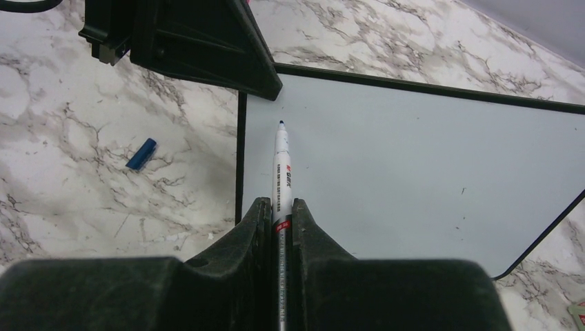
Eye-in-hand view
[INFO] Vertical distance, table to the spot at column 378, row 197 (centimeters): 11.3
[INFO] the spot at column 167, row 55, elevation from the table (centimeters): 20.3
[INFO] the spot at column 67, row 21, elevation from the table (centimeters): 0.0
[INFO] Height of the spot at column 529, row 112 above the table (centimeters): 19.2
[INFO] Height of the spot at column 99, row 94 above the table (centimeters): 0.0
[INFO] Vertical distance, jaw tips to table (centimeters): 20.5
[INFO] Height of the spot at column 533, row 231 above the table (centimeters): 10.1
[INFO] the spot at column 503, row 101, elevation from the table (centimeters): 19.5
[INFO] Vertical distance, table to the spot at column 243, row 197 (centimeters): 9.8
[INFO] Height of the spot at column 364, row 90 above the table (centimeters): 18.8
